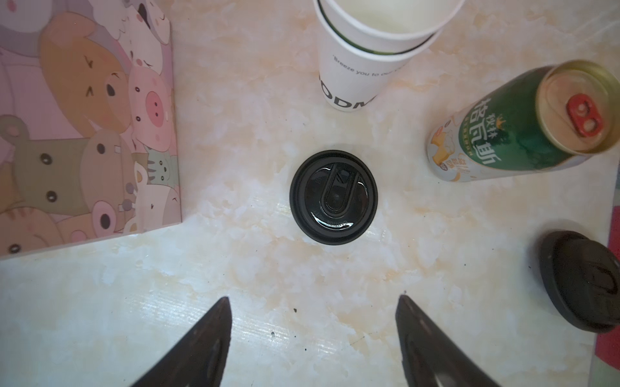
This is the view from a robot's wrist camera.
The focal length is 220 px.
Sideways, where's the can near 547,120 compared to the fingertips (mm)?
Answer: Right by 139 millimeters
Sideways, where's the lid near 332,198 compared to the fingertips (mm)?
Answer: Right by 21 millimeters
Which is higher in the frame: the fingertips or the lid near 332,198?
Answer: The lid near 332,198
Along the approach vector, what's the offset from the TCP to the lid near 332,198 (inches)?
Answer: Roughly 4.6 inches
